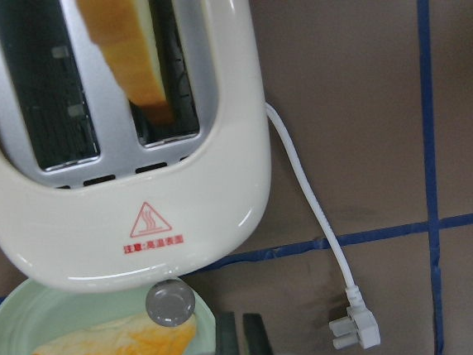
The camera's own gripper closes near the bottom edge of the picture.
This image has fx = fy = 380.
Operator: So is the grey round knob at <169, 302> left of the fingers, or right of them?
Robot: Left.
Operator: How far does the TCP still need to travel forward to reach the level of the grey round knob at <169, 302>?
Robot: 3.2cm.
